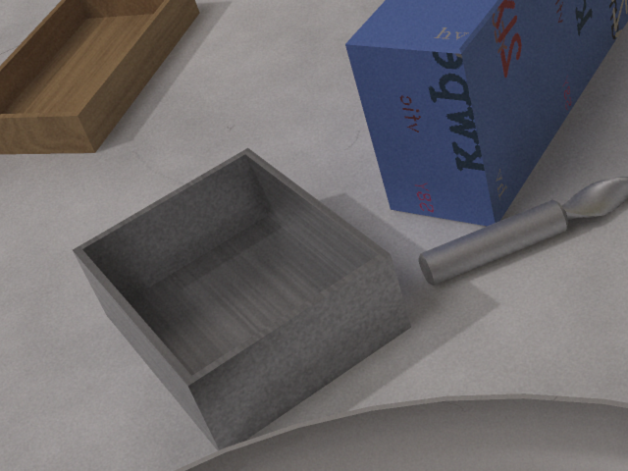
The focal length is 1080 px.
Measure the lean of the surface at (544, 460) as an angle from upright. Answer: 64 deg
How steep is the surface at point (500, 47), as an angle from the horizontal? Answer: 90 deg
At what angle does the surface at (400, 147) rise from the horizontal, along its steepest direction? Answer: 90 deg
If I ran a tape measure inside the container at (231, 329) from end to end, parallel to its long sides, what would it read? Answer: 64 millimetres
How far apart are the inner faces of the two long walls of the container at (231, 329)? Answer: 51 millimetres
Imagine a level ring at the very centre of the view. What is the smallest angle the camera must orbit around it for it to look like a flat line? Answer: 37 deg
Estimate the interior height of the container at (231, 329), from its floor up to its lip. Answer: 22 millimetres
